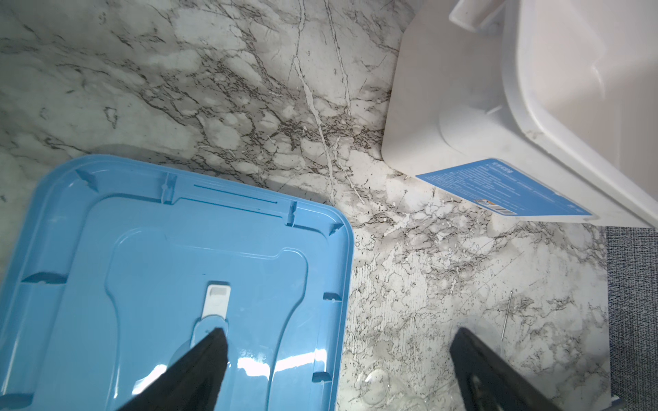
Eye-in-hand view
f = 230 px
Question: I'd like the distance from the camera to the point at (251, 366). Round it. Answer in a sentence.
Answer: The point at (251, 366) is at a depth of 21 centimeters.

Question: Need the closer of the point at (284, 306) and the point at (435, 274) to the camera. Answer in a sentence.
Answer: Between the point at (284, 306) and the point at (435, 274), the one more in the foreground is the point at (284, 306).

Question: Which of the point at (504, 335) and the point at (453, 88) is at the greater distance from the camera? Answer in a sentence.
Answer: Of the point at (504, 335) and the point at (453, 88), the one farther from the camera is the point at (504, 335).

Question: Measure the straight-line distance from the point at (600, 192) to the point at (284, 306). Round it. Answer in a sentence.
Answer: The distance separating the point at (600, 192) and the point at (284, 306) is roughly 30 centimeters.

